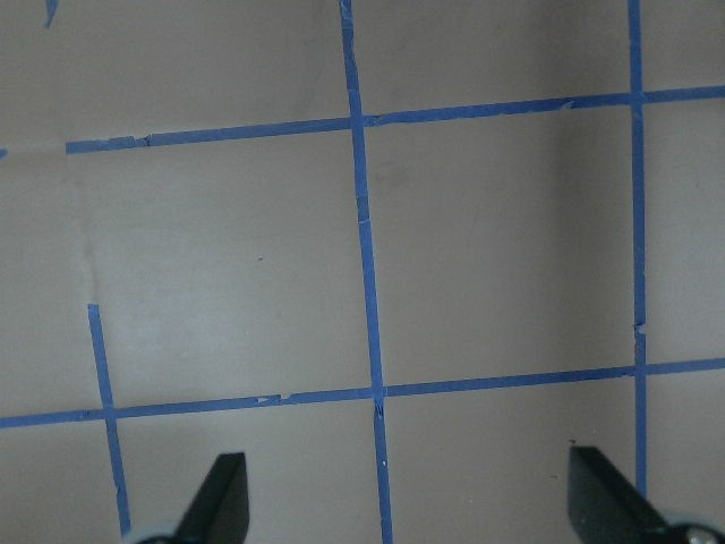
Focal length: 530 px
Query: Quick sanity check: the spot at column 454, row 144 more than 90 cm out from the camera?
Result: No
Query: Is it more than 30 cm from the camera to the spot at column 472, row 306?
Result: Yes
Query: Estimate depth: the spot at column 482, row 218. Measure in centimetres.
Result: 46.1
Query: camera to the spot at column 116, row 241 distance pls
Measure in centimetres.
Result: 46.3
